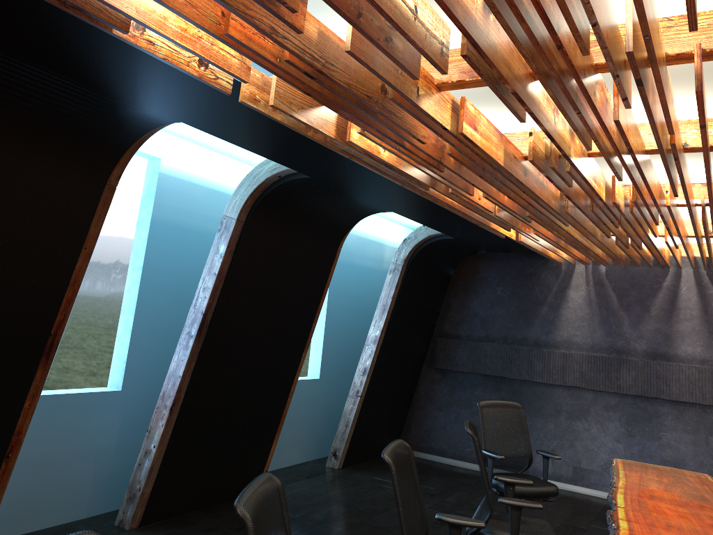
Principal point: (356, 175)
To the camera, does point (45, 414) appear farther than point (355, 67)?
Yes

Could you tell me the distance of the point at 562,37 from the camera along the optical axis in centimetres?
214

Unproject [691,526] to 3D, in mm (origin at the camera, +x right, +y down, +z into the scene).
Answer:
(2155, 2251, 3925)

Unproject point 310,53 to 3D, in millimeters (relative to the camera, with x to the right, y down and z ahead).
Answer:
(-190, -503, 2507)

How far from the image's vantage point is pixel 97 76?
3.29 metres

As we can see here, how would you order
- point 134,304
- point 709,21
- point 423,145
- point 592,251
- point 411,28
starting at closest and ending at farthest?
point 411,28
point 709,21
point 423,145
point 134,304
point 592,251

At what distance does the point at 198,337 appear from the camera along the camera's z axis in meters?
5.29

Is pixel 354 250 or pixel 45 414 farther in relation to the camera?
pixel 354 250

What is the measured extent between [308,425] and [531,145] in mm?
5975

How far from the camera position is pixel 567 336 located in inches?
330

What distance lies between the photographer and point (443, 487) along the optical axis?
7.46 meters

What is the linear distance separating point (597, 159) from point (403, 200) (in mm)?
1854

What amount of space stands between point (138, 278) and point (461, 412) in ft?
17.4

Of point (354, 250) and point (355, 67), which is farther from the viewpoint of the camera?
point (354, 250)

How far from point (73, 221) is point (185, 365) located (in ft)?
5.96

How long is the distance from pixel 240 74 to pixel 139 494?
4.16 m

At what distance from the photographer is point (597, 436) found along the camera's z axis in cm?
792

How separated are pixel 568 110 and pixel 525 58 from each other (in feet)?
2.15

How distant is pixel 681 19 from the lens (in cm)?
254

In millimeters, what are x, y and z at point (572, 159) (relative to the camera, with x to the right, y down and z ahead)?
(1258, -93, 3554)

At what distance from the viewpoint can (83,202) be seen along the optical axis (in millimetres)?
4091

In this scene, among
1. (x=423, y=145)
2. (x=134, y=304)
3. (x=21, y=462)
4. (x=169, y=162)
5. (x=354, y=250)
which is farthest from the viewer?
(x=354, y=250)

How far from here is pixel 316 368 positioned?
8471 mm
